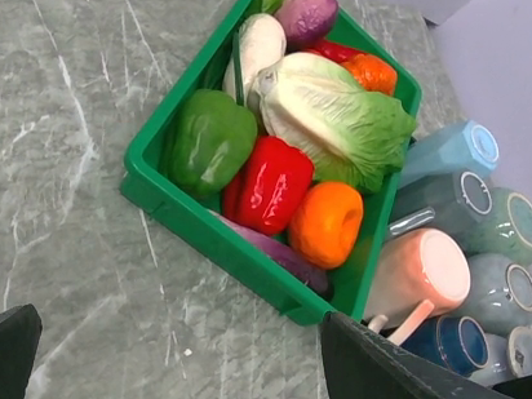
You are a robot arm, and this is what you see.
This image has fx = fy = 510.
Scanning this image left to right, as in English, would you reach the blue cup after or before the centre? after
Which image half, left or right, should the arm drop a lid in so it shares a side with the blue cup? right
